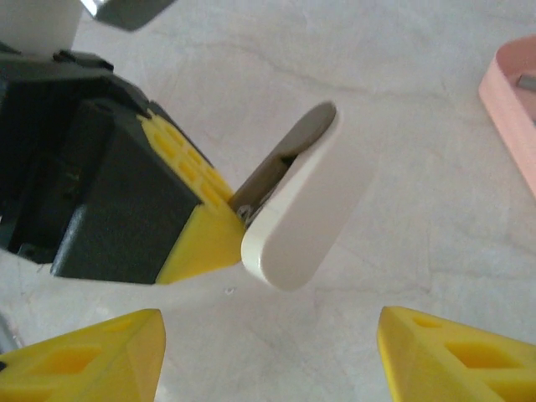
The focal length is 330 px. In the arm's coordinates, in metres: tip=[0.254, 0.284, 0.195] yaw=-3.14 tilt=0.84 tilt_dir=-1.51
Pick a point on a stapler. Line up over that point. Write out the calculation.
Stapler: at (301, 201)
Going straight down, the gripper lands at: (283, 330)
Error right in the image ≈ 0.011 m
Error up in the image ≈ 0.038 m
Image right, in the arm's axes = (cos(yaw), sin(yaw)) = (cos(-3.14), sin(-3.14)) = (-1.000, -0.002)
Image up, in the arm's axes = (-sin(yaw), cos(yaw)) = (0.002, -1.000)
Move = error right · image right + error up · image up = 0.011 · (-1.000, -0.002) + 0.038 · (0.002, -1.000) = (-0.011, -0.038) m
Goal = tip + move = (0.254, 0.284) + (-0.011, -0.038) = (0.243, 0.246) m
Distance to move = √((-0.011)² + (-0.038)²) = 0.040 m
Already lined up (within 0.02 m)? 0.040 ≥ 0.02, so no
